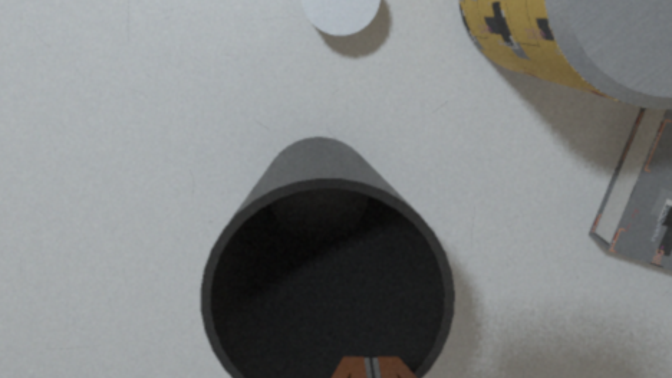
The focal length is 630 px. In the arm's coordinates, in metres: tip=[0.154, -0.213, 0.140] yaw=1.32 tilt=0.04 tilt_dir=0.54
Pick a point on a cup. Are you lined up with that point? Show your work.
Cup: at (323, 278)
Where the gripper would land: (335, 176)
Error right in the image ~ -0.007 m
Error up in the image ~ -0.035 m
Image right, in the arm's axes = (cos(yaw), sin(yaw)) = (cos(1.32), sin(1.32)) = (0.248, 0.969)
Image up, in the arm's axes = (-sin(yaw), cos(yaw)) = (-0.969, 0.248)
Move = error right * image right + error up * image up = -0.007 * (0.248, 0.969) + (-0.035) * (-0.969, 0.248) = (0.032, -0.015) m
New position = tip + move = (0.154, -0.213) + (0.032, -0.015) = (0.186, -0.228) m
Length of the move = sqrt(0.032**2 + (-0.015)**2) = 0.035 m
Lined up (within 0.02 m)? 0.035 >= 0.02, so no
